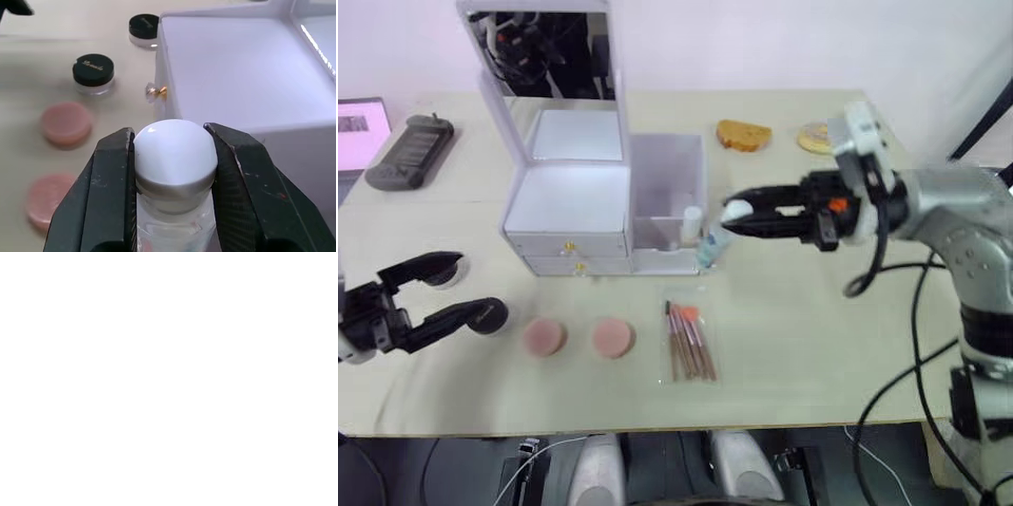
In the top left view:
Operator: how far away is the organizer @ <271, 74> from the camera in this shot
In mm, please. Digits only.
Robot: 279
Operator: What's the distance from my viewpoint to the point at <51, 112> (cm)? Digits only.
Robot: 38.0
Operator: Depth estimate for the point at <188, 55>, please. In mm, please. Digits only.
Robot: 292
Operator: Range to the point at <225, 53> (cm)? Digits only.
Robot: 29.7
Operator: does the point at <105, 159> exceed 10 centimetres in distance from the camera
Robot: No
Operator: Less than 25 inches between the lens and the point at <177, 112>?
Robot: Yes
